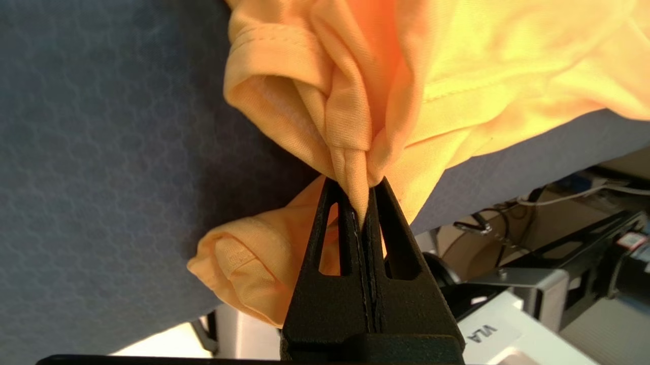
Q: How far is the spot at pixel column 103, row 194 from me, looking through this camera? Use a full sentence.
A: From the lens, the spot at pixel column 103, row 194 is about 11.2 cm away.
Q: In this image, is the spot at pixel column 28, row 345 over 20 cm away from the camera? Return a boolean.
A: False
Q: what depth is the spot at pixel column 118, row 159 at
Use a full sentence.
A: The spot at pixel column 118, row 159 lies at roughly 10.9 cm from the camera.
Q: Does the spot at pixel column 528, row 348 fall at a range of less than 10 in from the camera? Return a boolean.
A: False
